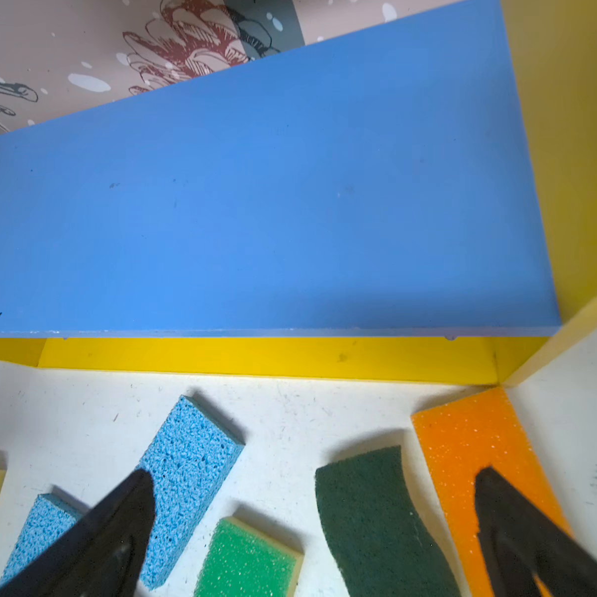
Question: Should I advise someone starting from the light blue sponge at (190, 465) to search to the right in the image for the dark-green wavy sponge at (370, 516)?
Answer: Yes.

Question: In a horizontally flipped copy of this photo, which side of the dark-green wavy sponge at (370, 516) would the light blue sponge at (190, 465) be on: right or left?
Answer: Right.

